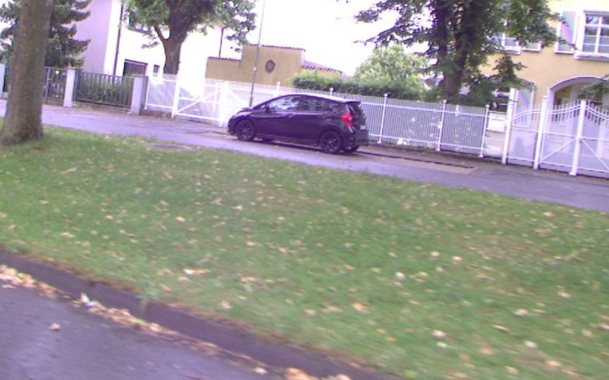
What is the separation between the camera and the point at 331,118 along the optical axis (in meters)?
18.6

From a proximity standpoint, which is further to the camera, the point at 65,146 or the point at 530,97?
the point at 530,97

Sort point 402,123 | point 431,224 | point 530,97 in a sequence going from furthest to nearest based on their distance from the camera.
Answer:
point 530,97, point 402,123, point 431,224

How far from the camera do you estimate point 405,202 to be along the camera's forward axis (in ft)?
31.9

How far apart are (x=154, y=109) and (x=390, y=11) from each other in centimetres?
1003

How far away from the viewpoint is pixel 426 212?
9.23 m

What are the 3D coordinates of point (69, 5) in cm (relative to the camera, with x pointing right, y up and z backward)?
(-1137, 858, -3221)

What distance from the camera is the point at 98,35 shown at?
1399 inches

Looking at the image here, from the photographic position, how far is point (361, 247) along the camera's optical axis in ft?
23.9

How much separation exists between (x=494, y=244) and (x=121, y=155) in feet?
19.0

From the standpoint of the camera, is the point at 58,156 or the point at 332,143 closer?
the point at 58,156

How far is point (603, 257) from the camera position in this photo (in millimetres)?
7704

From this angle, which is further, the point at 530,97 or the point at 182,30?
the point at 530,97

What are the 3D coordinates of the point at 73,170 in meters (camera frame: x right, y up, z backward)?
(-3.23, 0.26, -9.47)

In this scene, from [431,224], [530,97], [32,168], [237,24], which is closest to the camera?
[431,224]

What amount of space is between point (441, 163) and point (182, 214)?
12671 mm

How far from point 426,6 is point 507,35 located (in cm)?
454

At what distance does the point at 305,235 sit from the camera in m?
7.34

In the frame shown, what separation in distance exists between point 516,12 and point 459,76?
164 inches

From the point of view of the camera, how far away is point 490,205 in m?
10.1

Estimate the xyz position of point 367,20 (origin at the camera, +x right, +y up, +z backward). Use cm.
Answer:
(227, 594, -2503)

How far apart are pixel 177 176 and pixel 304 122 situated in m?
9.50

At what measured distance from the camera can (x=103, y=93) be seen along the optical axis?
91.0 ft
